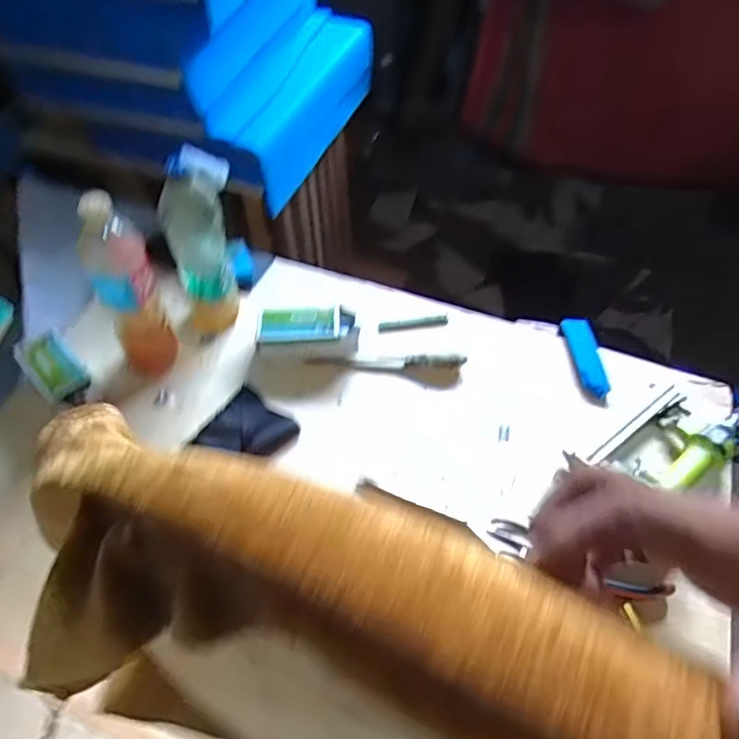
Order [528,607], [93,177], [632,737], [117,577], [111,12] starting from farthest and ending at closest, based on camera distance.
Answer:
[93,177] > [111,12] > [117,577] > [528,607] > [632,737]

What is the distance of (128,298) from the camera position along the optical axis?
769mm

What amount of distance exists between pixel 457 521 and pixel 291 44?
0.976m

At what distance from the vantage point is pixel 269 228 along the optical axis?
1255mm

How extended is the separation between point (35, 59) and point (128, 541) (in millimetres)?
965

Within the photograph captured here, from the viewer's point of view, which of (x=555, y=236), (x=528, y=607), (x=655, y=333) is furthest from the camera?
(x=555, y=236)

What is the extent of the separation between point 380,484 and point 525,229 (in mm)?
1188

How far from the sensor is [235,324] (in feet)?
3.104

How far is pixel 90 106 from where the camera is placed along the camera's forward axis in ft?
3.300

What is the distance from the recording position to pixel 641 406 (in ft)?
2.831

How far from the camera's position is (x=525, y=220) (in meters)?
1.747

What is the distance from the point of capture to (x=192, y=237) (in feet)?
2.711

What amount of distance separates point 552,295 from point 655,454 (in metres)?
0.956

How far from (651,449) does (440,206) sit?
107.8 cm

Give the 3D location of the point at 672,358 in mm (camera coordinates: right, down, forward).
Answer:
(754, -26, 1547)

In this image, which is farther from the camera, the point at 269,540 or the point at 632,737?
the point at 269,540

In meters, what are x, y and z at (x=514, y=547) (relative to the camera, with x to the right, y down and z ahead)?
(0.174, 0.212, 0.742)

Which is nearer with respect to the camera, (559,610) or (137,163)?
(559,610)

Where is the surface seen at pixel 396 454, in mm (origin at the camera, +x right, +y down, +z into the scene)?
(36, 111, 818)

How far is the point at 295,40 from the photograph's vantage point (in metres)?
1.214

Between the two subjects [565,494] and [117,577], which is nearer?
[565,494]

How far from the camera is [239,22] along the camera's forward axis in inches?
45.10

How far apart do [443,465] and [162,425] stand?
0.378m
